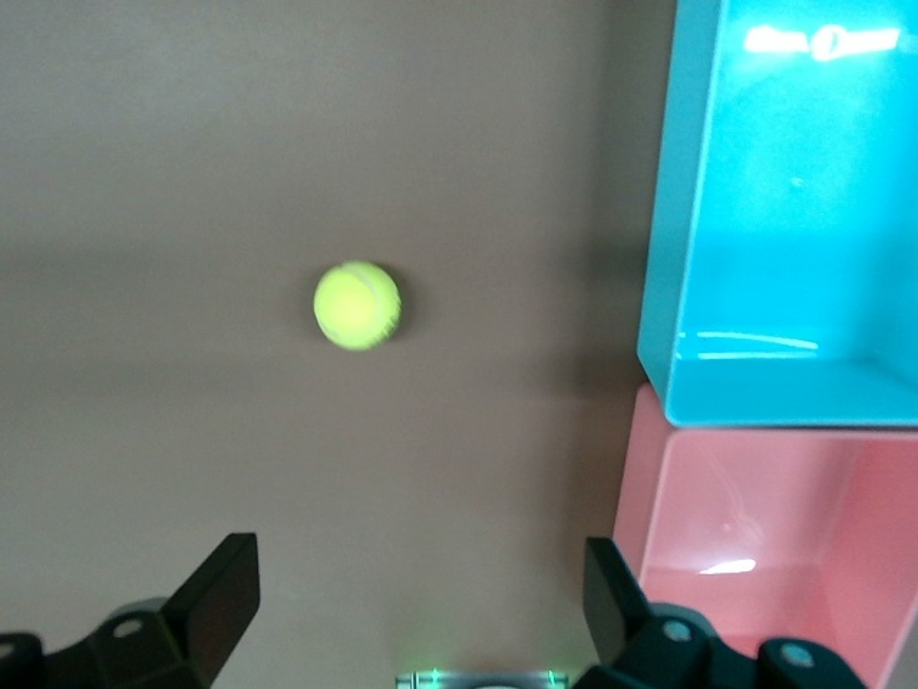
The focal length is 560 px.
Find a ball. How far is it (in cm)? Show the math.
Location: (357, 305)
Endpoints: (338, 266), (377, 345)
Size in pixels = sqrt((377 - 338)**2 + (345 - 266)**2) = 88 px
Actual size ~ 6.8 cm
Depth = focal length * actual size / size in pixels = 560 * 6.8 / 88 = 43.3 cm
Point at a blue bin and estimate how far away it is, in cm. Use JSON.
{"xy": [781, 216], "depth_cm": 44.1}
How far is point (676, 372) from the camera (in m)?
0.462
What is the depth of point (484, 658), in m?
0.611
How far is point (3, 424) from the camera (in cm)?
49.9
